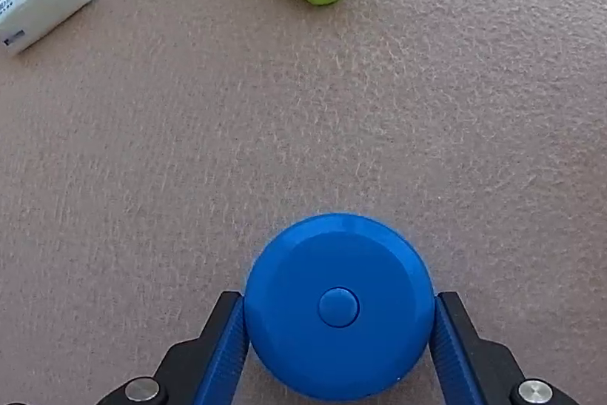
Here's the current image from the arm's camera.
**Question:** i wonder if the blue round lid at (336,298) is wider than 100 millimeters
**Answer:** no

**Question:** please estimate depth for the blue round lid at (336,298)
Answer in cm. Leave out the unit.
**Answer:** 10.6

